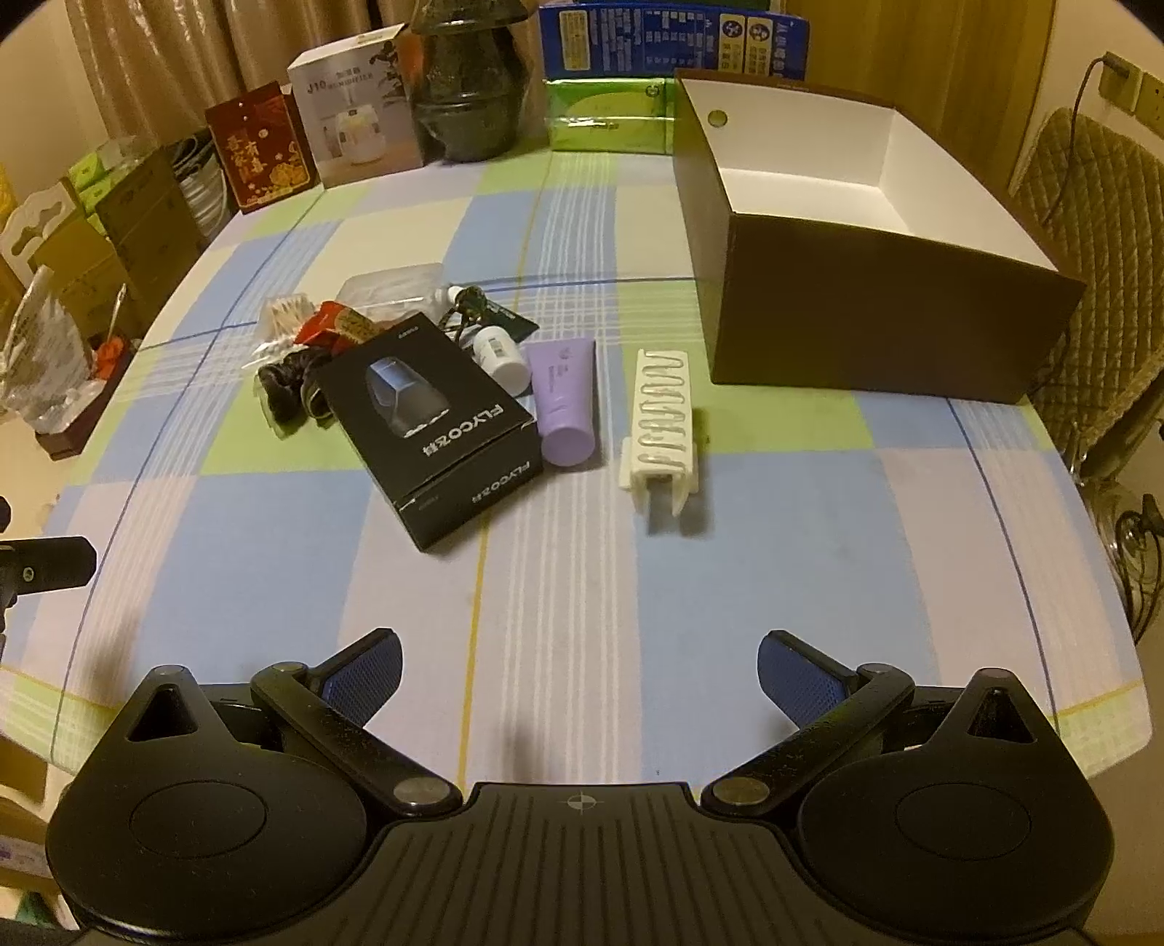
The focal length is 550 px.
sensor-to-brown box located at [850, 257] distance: 23.0 centimeters.
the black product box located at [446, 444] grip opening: 7.7 centimeters.
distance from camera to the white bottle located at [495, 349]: 31.2 centimeters.
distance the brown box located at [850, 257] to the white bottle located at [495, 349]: 20.6 centimeters.
